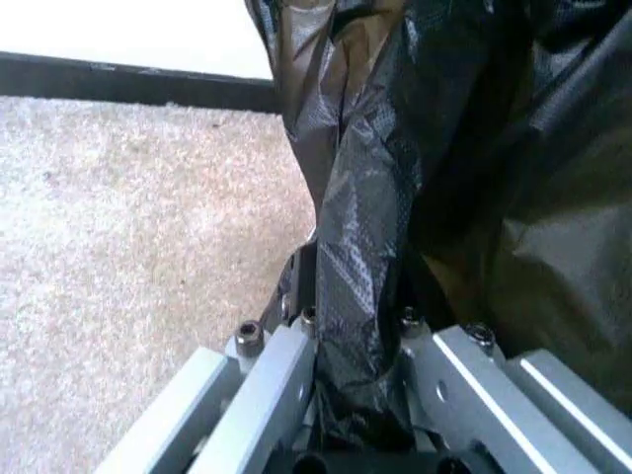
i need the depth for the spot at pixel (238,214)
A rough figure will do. Close to 48 cm.
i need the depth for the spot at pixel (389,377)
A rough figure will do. Close to 9 cm.
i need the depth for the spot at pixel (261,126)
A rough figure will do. Close to 56 cm.
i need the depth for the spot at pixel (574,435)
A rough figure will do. Close to 7 cm.
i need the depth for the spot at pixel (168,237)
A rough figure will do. Close to 44 cm.
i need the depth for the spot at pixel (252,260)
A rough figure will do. Close to 46 cm.
